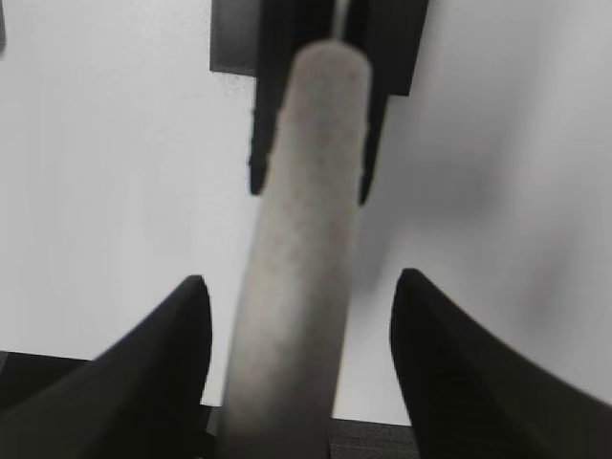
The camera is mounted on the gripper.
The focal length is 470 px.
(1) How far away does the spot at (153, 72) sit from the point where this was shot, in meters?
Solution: 0.182 m, roughly.
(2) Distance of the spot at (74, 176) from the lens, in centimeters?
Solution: It's about 20.2 cm away.
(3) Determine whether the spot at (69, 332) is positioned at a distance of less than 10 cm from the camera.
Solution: No.
